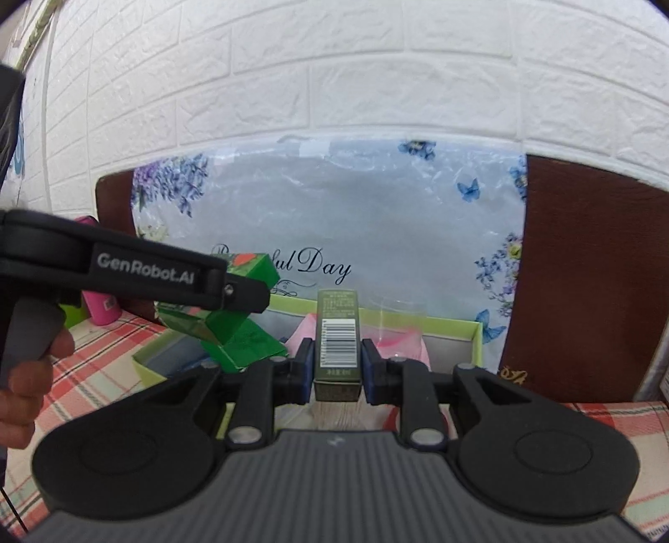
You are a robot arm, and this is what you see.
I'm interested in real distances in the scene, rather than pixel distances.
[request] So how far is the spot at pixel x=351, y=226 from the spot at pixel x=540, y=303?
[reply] The 3D distance between the spot at pixel x=351, y=226 and the spot at pixel x=540, y=303 comes to 192 millimetres.
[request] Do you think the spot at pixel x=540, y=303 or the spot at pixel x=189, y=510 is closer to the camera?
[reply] Of the spot at pixel x=540, y=303 and the spot at pixel x=189, y=510, the one in front from the camera's view is the spot at pixel x=189, y=510.
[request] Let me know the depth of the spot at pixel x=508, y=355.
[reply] Looking through the camera, the spot at pixel x=508, y=355 is about 267 millimetres away.
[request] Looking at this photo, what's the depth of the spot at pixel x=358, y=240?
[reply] The depth of the spot at pixel x=358, y=240 is 283 millimetres.
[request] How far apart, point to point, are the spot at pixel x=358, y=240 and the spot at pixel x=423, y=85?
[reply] Taking depth into account, the spot at pixel x=358, y=240 and the spot at pixel x=423, y=85 are 158 millimetres apart.
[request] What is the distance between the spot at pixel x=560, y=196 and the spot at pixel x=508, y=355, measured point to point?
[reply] Between the spot at pixel x=560, y=196 and the spot at pixel x=508, y=355, the distance is 160 millimetres.
